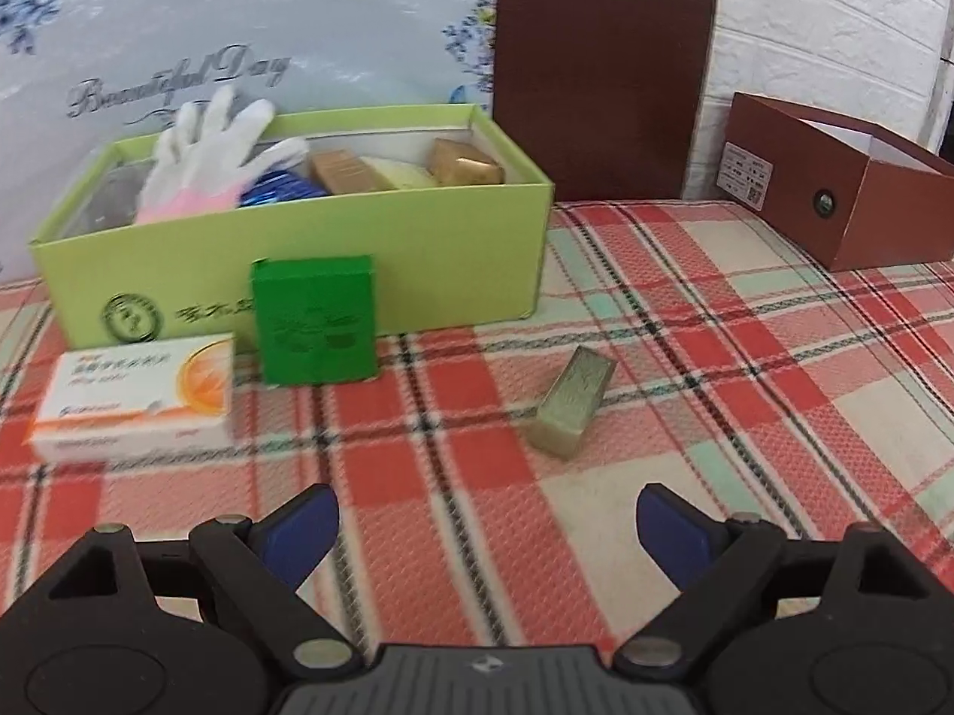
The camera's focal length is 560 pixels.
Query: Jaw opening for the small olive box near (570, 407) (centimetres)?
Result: About 2.4 cm, judging by the image.
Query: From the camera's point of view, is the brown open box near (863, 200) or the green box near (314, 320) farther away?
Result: The brown open box is farther.
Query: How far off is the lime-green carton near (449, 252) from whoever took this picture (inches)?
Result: Roughly 11.2 in from the viewpoint.
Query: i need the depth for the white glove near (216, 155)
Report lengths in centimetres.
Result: The camera is 29.4 cm from the white glove near (216, 155).
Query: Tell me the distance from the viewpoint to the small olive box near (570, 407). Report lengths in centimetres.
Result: Around 25.4 cm.
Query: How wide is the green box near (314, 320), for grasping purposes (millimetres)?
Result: Something like 59 mm.
